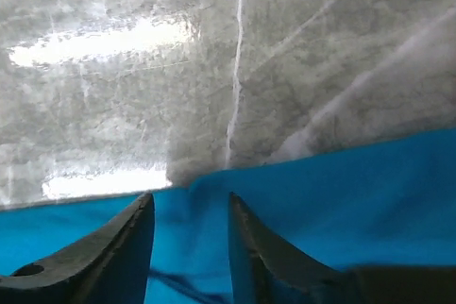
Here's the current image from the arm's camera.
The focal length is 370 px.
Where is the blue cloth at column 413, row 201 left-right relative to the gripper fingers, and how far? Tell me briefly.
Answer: 3.4 inches to the right, roughly.
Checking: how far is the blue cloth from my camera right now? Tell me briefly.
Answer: 5.6 inches from the camera.
